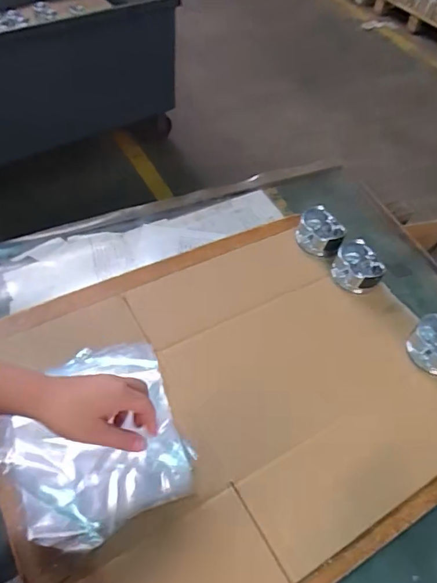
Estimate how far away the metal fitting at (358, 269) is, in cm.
78.2
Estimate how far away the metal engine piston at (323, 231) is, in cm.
82.3
